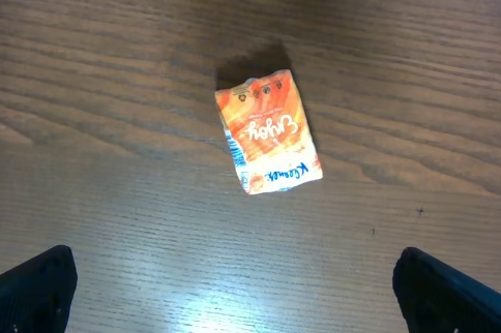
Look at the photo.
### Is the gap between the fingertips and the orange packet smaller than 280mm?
Yes

